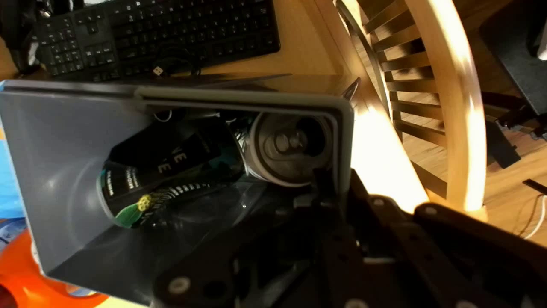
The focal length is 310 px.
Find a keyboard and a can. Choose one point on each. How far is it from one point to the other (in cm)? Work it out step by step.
Keyboard: pixel (101, 41), depth ≈ 56.1 cm
Can: pixel (287, 146), depth ≈ 19.9 cm
Offset in the image plane ≈ 37.6 cm
Depth offset = 56.1 - 19.9 = 36.2 cm
Distance = √(offset in the image plane² + depth offset²) = √(37.6² + 36.2²) = 52.2 cm
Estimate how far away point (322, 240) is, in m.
0.10
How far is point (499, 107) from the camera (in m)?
0.81
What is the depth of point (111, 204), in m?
0.25
